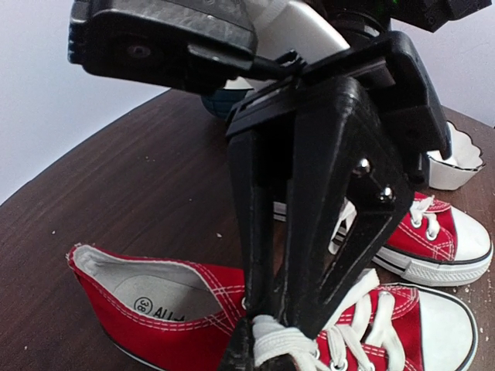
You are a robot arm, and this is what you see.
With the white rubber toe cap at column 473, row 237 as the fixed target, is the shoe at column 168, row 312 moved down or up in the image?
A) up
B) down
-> A
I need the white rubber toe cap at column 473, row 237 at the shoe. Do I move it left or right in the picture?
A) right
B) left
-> B
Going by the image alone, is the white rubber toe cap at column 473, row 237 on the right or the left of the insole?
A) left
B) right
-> B
